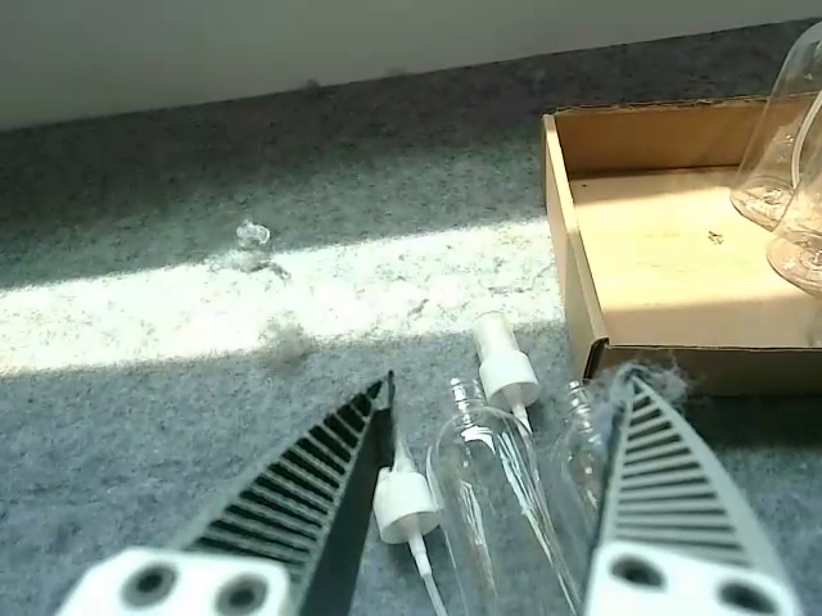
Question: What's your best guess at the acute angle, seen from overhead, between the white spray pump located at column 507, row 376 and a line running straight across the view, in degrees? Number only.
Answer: 74

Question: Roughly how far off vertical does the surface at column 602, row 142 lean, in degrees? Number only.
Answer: 7

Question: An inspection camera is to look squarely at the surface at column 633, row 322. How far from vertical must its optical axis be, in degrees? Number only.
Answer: 1

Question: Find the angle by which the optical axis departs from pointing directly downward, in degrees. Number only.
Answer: 39

